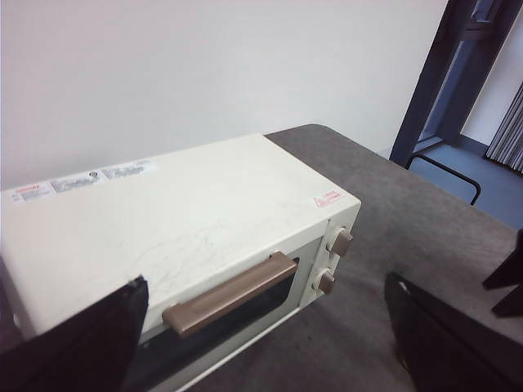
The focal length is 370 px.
> From the jaws, how far left or right is the oven? I need it in cm. Just the number. Use signs: + is right.
-10.5
> left/right distance from the fingertips to the handle
I need it in cm. Just the number. Count right as positive.
-3.4
> How far must the jaws travel forward to reach the level of the oven? I need it in cm. Just the number.
23.6
> Let me know the depth of the handle. I need it in cm. Just the number.
32.5
> wrist view, how much up or down to line the jaws with the handle? I need it in cm. Just the number. Use signs: + is down.
12.4
